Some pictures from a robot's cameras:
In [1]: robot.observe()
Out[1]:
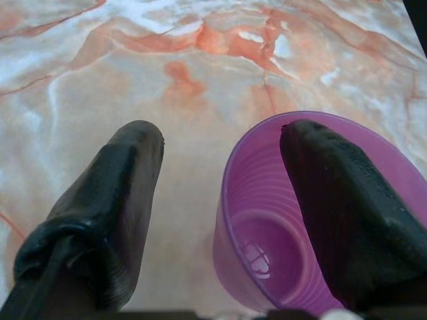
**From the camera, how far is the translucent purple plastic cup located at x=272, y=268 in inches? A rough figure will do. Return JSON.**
{"result_in": 6}

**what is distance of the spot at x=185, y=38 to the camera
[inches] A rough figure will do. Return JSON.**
{"result_in": 10}

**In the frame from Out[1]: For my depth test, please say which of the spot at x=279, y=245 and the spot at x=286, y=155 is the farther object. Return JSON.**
{"result": "spot at x=279, y=245"}

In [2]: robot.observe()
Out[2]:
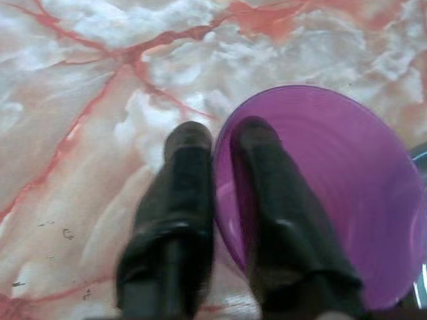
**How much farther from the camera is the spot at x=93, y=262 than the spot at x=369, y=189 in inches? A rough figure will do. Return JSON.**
{"result_in": 1}

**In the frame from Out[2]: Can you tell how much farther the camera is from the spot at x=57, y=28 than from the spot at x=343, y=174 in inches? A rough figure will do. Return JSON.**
{"result_in": 4}

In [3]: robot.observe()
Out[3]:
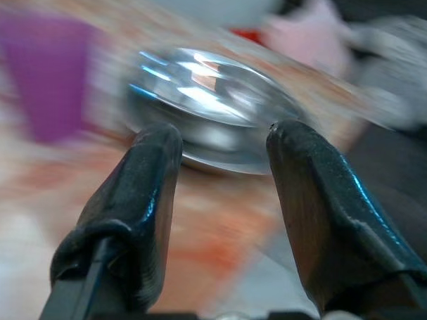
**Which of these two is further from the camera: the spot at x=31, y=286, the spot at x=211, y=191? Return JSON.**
{"result": "spot at x=211, y=191"}

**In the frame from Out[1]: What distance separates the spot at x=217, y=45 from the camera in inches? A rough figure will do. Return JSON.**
{"result_in": 10}

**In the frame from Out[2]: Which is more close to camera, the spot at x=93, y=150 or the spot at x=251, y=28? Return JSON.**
{"result": "spot at x=93, y=150"}

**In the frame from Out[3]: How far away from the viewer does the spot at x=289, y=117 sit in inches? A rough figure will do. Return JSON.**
{"result_in": 12}

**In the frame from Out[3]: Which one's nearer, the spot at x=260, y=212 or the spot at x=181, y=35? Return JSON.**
{"result": "spot at x=260, y=212"}

